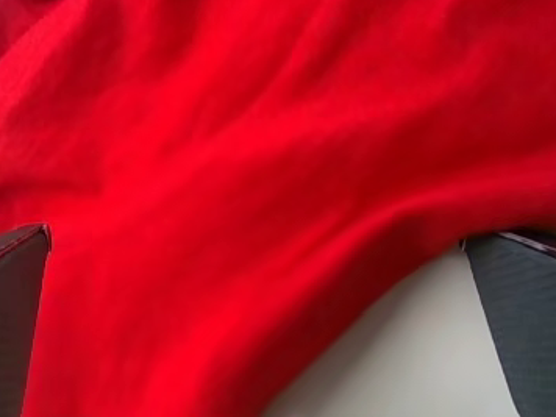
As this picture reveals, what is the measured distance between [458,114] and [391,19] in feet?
0.071

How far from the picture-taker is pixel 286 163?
0.355 feet

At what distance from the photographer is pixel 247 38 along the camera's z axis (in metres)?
0.126

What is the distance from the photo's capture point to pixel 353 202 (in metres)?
0.105

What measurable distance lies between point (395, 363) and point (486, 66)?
0.052 meters

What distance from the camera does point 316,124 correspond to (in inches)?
4.27

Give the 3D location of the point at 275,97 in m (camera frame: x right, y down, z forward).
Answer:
(-0.001, -0.021, 0.117)

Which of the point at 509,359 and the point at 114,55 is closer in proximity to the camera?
the point at 509,359

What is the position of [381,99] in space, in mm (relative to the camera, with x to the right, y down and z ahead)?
(17, -18, 104)

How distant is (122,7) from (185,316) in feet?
0.255

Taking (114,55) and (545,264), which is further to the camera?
(114,55)

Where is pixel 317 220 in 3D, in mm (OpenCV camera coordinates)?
(6, 2, 107)

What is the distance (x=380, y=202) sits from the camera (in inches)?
4.05

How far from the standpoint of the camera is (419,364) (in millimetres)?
109

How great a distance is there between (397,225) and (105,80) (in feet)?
0.275

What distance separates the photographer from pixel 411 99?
0.102 meters

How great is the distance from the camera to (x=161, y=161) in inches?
5.25

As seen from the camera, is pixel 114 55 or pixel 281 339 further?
pixel 114 55

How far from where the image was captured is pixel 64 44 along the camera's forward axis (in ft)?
0.481

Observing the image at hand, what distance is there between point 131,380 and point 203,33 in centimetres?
7.6

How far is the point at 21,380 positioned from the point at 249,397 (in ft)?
0.136
